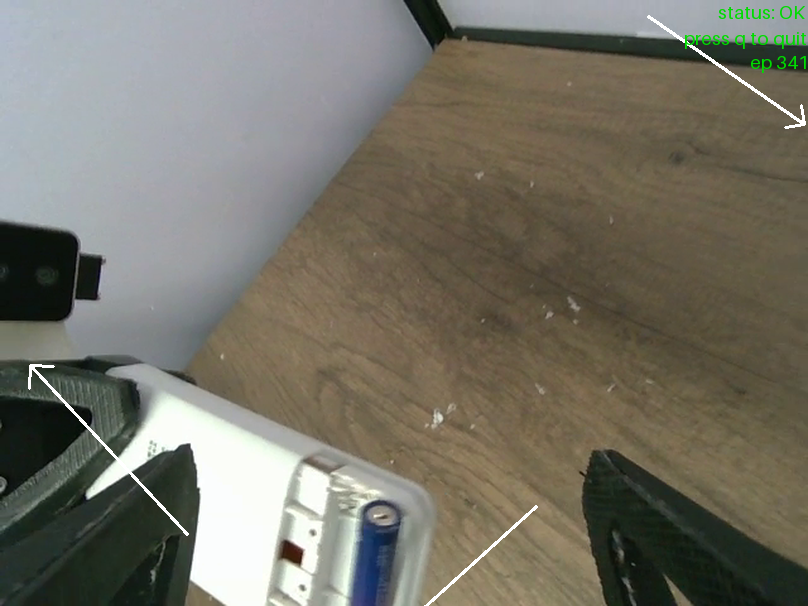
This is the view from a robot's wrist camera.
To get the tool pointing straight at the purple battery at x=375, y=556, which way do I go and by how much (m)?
left by 0.007, then down by 0.025
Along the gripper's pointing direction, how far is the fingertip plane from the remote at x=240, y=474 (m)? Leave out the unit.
0.029
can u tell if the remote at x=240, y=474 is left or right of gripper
left
